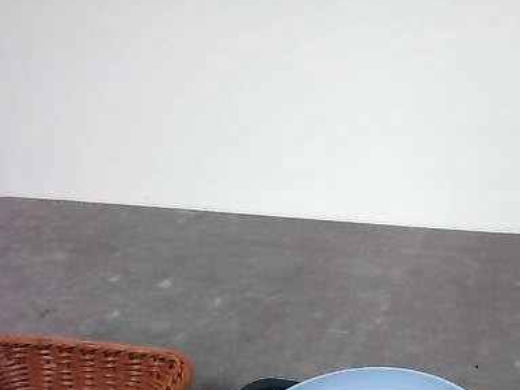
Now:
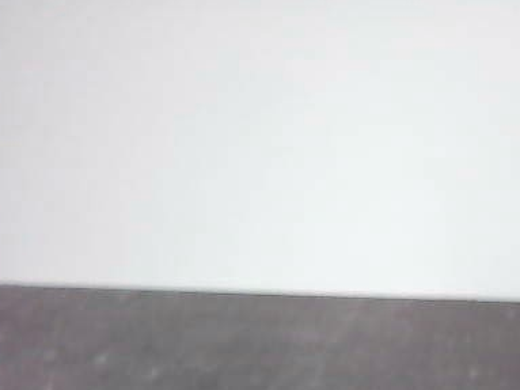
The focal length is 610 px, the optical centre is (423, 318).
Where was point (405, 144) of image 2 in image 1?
[480, 63]
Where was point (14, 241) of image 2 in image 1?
[73, 156]
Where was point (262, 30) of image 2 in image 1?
out of view
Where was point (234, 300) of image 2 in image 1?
[293, 227]
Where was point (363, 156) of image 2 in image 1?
[433, 76]
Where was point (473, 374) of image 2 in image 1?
out of view
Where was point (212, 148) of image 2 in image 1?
[273, 63]
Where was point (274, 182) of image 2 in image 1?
[338, 102]
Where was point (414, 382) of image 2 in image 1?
[482, 324]
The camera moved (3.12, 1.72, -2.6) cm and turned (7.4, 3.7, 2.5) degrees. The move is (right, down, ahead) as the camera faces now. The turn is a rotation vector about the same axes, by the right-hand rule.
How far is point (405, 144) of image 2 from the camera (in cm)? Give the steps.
Match in image 1: (480, 63)
Lens distortion: small
Corrected for the turn = (480, 63) rotated by (-7.4, -3.7, -2.5) degrees = (430, 151)
Disparity in x = 430 - 405 = 25 px
Pixels from centre = 430 - 423 = 7 px
Depth = (focal length * move right - pixels from centre * move ahead) / disparity = (610 * 3.12 - 7 * (-2.6)) / 25 = (1903.2 - (-18.2)) / 25 = 1921.4 / 25 = 76.9 cm
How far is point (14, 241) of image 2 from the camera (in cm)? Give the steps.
Match in image 1: (73, 156)
Lens distortion: small
Corrected for the turn = (73, 156) rotated by (-7.4, -3.7, -2.5) degrees = (23, 250)
Disparity in x = 23 - 14 = 9 px, too small to triangulate
Estimated depth: about 88.6 cm
